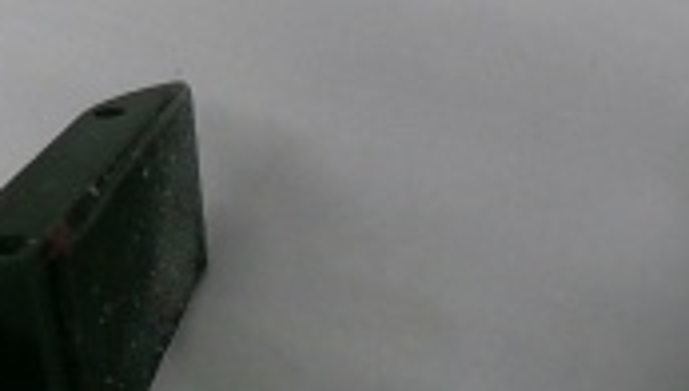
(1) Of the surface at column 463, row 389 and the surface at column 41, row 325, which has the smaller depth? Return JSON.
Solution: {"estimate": "surface at column 41, row 325"}
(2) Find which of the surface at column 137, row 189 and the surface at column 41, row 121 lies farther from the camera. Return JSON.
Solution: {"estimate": "surface at column 41, row 121"}
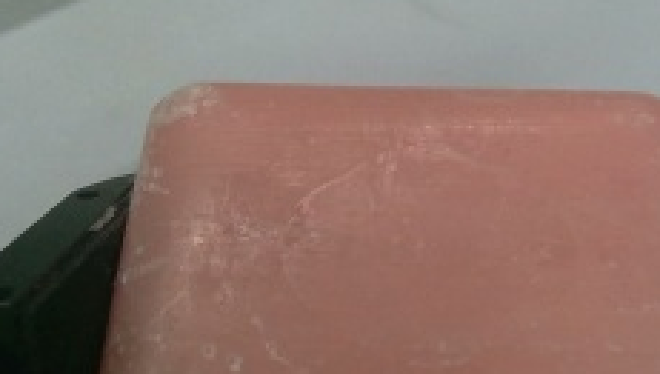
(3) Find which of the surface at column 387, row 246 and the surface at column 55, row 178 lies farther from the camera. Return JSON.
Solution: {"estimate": "surface at column 55, row 178"}
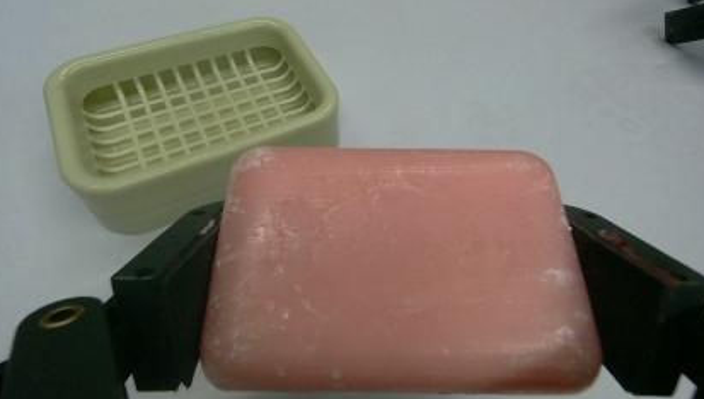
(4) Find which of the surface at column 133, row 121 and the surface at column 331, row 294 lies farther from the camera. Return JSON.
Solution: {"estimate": "surface at column 133, row 121"}
